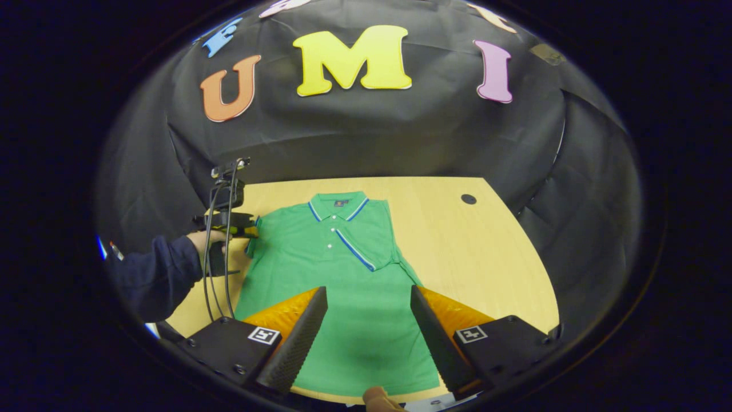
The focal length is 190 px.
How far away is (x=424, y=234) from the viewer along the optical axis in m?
0.44

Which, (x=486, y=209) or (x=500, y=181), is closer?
(x=486, y=209)

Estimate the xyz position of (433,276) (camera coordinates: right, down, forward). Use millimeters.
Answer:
(138, 154, 346)

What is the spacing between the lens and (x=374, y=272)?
361 millimetres

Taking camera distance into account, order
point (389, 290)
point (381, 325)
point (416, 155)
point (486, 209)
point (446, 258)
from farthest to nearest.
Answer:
point (416, 155), point (486, 209), point (446, 258), point (389, 290), point (381, 325)

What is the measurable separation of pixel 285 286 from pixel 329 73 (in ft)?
2.14

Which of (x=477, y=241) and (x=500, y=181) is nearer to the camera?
(x=477, y=241)

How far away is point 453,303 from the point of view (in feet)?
0.34

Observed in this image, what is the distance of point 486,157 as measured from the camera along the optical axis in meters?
0.56

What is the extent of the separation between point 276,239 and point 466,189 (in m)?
0.64

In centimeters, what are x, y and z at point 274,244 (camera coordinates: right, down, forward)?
(-23.4, 9.5, 41.8)

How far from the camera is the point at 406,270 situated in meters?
0.35

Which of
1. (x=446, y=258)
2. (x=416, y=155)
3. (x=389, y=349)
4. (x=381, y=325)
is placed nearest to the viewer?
(x=389, y=349)

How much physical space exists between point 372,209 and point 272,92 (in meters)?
0.56

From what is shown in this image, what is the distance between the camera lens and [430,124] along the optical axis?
0.50 metres

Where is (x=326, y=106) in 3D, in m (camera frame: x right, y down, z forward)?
(-0.125, -0.362, 0.470)

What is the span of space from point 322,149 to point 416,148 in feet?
1.04

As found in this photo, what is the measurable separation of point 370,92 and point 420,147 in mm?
260

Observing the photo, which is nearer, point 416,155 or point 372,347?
point 372,347

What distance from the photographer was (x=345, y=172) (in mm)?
653

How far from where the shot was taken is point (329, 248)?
41.1 centimetres

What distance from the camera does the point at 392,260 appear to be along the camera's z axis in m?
0.38

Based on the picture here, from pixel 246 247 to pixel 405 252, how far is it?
1.337 ft
